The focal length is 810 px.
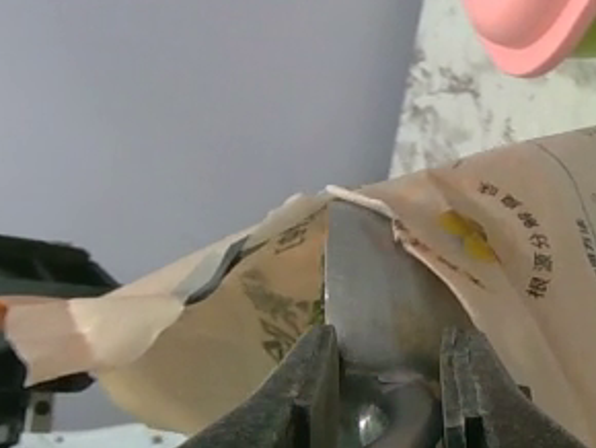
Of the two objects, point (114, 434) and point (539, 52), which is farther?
point (114, 434)

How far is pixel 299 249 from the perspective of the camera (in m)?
0.194

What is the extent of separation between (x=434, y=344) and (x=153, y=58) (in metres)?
0.676

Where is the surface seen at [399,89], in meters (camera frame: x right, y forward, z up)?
(0.105, 0.823, 0.137)

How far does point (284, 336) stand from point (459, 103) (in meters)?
0.478

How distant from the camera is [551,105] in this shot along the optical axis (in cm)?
49.4

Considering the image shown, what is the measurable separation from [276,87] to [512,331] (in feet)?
2.196

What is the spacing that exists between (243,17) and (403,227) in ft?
2.125

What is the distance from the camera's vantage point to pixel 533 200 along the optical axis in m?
0.198

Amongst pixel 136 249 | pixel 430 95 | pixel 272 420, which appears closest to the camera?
pixel 272 420

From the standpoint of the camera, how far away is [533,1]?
327mm

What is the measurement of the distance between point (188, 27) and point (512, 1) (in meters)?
0.488

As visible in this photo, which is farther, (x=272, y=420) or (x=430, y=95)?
(x=430, y=95)

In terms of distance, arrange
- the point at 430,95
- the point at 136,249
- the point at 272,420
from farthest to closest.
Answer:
the point at 136,249 > the point at 430,95 > the point at 272,420

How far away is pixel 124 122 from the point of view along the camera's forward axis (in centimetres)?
80.2

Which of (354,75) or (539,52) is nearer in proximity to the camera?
(539,52)

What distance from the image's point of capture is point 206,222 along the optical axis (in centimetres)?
85.0

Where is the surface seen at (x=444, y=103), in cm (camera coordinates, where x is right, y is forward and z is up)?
(12.6, 68.4, 10.3)

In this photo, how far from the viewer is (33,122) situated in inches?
31.17

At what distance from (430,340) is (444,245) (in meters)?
0.026

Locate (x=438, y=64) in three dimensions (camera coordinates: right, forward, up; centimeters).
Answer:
(12.4, 70.4, 14.0)

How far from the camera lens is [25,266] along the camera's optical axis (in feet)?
1.095

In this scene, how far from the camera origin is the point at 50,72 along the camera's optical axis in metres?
0.777
